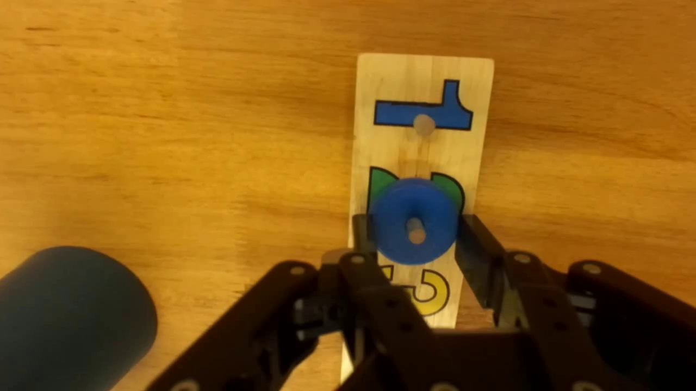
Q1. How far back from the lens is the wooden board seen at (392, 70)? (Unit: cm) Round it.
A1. Approximately 17 cm.

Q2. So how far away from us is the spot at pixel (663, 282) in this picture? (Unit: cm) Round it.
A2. Estimated at 20 cm.

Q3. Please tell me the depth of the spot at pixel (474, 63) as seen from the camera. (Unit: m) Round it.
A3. Around 0.17 m.

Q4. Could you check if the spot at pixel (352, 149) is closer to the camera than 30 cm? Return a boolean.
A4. true

